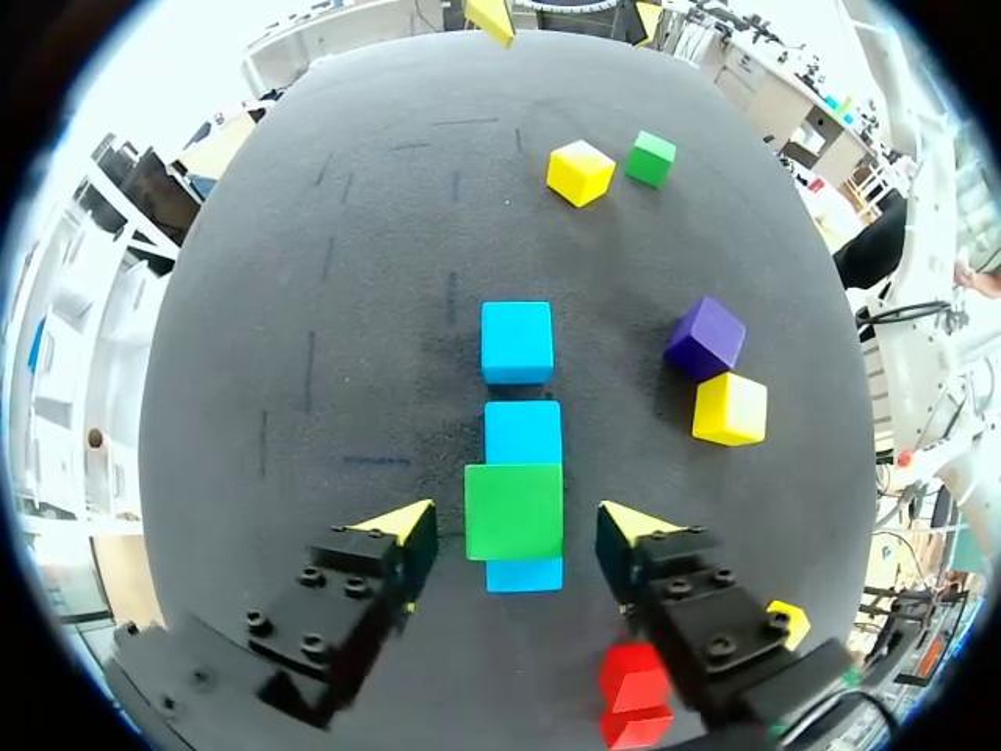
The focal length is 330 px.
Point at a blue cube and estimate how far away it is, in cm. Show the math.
Position in the image: (516, 355)
Edges: (482, 343), (552, 343)
Size in pixels = 552 - 482 = 70 px
True size ~ 3.0 cm
Depth = focal length * true size / size in pixels = 330 * 3.0 / 70 = 14.1 cm
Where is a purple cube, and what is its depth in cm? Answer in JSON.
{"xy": [707, 343], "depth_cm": 14.2}
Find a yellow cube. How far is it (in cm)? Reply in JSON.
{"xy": [582, 171], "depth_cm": 16.5}
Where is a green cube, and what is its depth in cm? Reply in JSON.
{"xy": [512, 499], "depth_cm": 9.6}
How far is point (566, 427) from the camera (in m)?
0.16
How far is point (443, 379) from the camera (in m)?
0.16
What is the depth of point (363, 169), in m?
0.20
